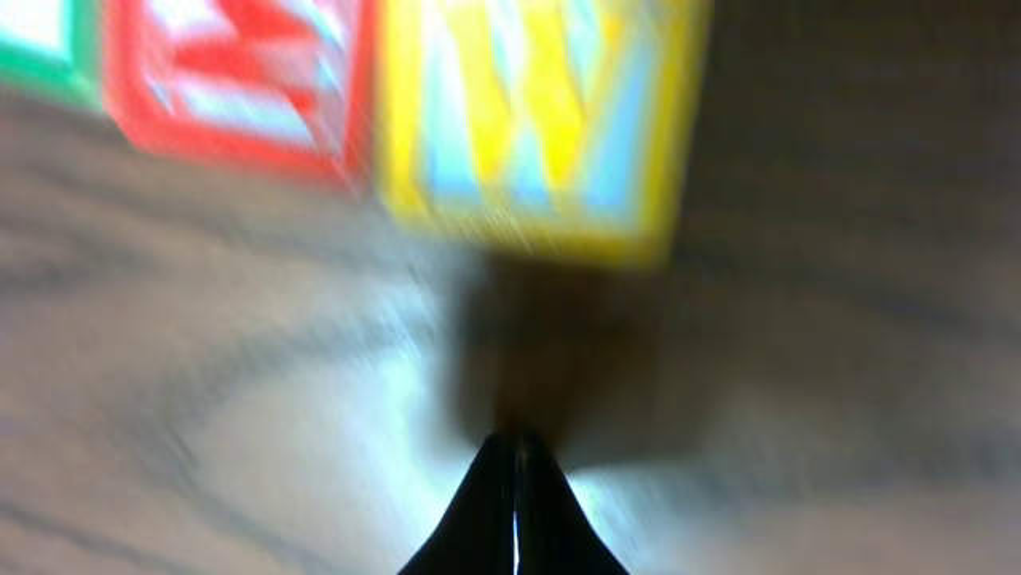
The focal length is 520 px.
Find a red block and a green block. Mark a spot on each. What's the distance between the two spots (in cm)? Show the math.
Red block: pixel (240, 79), depth ≈ 5.5 cm
Green block: pixel (48, 26), depth ≈ 5.6 cm
Difference in the image plane ≈ 2.2 cm
Depth difference = 5.6 - 5.5 = 0.1 cm
Distance = sqrt(difference in the image plane^2 + depth difference^2) = sqrt(2.2^2 + 0.1^2) = 2.2 cm
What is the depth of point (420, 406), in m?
0.098
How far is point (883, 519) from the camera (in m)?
0.090
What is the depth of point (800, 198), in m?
0.078
